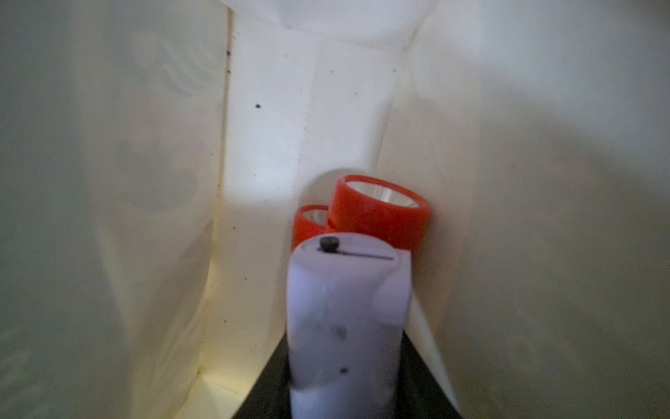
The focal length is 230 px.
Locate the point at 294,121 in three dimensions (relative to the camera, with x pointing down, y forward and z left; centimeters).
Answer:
(-4.8, 13.7, 2.4)

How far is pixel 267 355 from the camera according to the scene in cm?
20.0

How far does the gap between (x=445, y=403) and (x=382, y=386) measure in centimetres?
1.7

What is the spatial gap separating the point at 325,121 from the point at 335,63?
29mm

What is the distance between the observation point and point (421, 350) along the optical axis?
0.149 metres

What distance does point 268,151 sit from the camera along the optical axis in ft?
0.471

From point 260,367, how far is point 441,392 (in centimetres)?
18.3

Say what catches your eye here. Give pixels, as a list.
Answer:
- held lavender flashlight (348, 290)

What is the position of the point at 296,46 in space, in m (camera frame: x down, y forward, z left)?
(-0.082, 0.127, 0.021)

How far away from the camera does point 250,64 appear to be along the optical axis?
13.2cm

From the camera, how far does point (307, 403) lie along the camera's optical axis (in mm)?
69

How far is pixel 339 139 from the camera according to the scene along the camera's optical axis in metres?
0.137

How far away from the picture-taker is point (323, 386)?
0.065 m

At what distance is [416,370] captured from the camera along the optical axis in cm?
7.3
